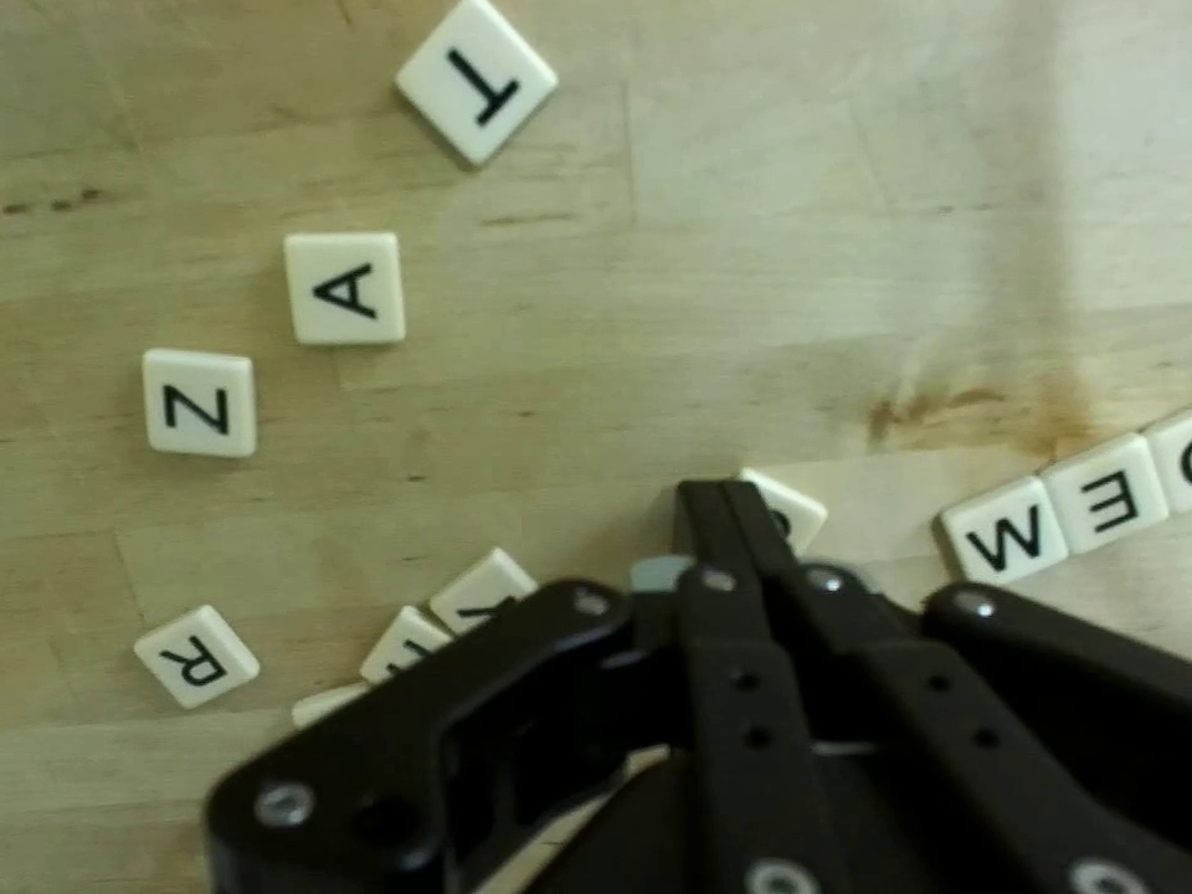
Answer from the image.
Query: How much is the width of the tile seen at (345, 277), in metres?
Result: 0.019
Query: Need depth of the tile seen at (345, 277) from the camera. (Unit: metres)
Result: 0.155
